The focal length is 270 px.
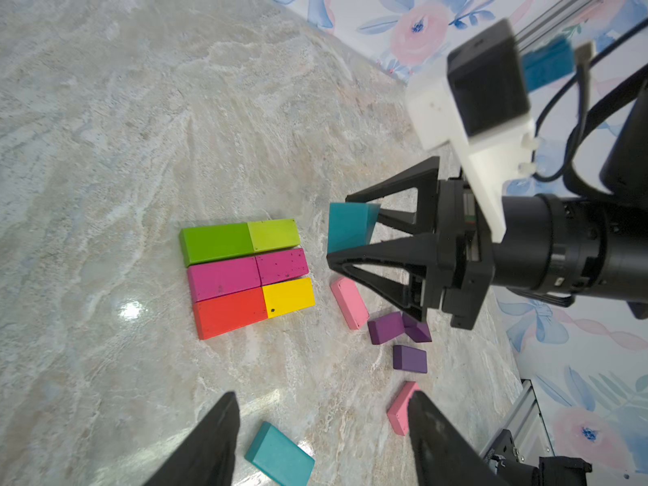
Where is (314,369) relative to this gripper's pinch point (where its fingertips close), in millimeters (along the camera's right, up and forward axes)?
(-10, -77, 200)

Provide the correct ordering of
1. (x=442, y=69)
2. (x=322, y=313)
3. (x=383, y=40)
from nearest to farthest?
(x=442, y=69), (x=322, y=313), (x=383, y=40)

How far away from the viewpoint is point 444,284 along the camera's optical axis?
157 mm

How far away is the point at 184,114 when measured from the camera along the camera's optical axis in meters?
0.278

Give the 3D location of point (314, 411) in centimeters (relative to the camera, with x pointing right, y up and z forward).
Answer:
(-1.0, -16.4, 28.0)

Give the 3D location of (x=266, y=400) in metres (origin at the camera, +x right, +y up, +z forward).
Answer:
(-0.054, -0.138, 0.253)

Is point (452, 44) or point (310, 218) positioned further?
point (452, 44)

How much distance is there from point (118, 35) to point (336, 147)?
26.9 cm

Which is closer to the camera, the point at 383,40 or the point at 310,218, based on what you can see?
the point at 310,218

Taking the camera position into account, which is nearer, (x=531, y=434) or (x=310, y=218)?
(x=310, y=218)

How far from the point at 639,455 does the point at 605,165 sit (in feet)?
2.401

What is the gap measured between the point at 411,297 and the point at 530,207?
0.291 ft

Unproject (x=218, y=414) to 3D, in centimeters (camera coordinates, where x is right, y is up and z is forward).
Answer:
(-3.1, -4.8, 8.0)

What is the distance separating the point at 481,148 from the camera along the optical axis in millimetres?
125

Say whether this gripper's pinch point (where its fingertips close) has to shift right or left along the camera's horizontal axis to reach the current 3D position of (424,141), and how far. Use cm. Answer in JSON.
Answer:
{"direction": "right", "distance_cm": 4.8}

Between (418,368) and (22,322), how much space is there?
15.87 inches

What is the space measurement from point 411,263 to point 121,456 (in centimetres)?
22.7

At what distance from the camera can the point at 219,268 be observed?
0.798 ft

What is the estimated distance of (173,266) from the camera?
235mm

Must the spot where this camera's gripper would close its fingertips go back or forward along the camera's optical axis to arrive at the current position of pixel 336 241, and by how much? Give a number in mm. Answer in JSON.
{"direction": "forward", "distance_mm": 108}

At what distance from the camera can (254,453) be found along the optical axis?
0.224 metres

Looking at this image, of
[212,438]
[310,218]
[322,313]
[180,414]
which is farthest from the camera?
[310,218]

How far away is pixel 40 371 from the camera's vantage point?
0.171m

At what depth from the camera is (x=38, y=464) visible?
0.160m

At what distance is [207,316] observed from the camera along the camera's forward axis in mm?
227

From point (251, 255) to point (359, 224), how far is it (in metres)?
0.126

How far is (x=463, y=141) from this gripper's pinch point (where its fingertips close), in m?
0.119
